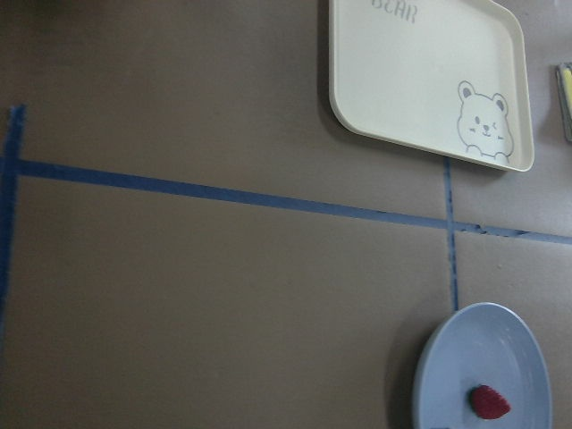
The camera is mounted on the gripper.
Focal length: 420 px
What's the camera's distance to the spot at (299, 176)? Roughly is fine.
36 cm
What is the distance between the spot at (299, 176) and the spot at (467, 189), measured point to point? Roughly is fine.
22 cm
Where along the depth axis is the spot at (36, 190), counting from the camera? Roughly is fine.
27 cm
closer to camera: the spot at (161, 132) or the spot at (484, 314)?
The spot at (161, 132)
distance from camera to the spot at (350, 231)? Roughly is fine.
38 cm
At what distance from the camera does the spot at (11, 160) appear? Roughly is fine.
26 cm
